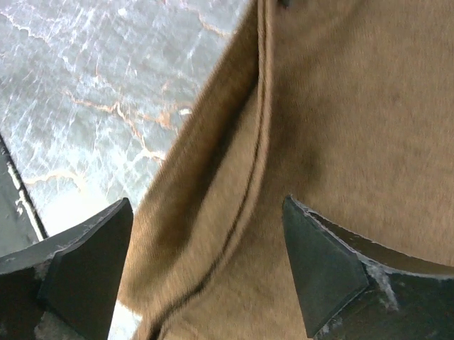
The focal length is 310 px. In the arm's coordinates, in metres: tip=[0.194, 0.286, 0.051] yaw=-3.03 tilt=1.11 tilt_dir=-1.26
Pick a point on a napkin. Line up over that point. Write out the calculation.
Napkin: pixel (372, 106)
Where the gripper would land: (227, 209)
Gap right in the image: about 0.081 m
Gap up in the image: about 0.050 m
Image right, in the arm's axes = (cos(yaw), sin(yaw)) = (cos(-3.03), sin(-3.03)) = (-0.994, -0.111)
Image up, in the arm's axes = (-sin(yaw), cos(yaw)) = (0.111, -0.994)
Move = gap right * image right + gap up * image up = 0.081 * (-0.994, -0.111) + 0.050 * (0.111, -0.994) = (-0.075, -0.059) m
Goal = tip + move = (0.194, 0.286) + (-0.075, -0.059) = (0.119, 0.227) m
Length of the move = sqrt((-0.075)^2 + (-0.059)^2) = 0.095 m
Lined up already (within 0.02 m)? 0.095 >= 0.02, so no
